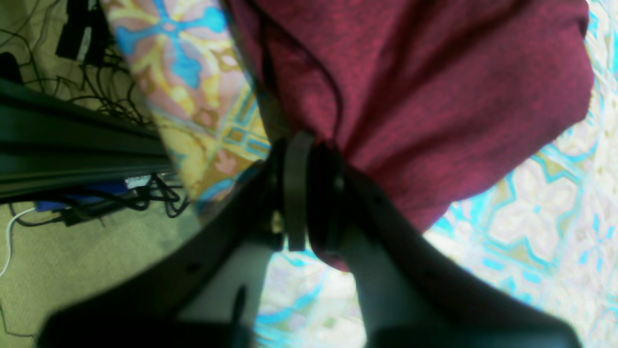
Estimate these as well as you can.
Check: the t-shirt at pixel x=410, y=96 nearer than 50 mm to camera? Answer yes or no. No
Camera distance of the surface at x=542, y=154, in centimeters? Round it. 20 cm
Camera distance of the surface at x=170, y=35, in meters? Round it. 0.13 m
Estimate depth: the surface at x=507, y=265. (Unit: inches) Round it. 8 in
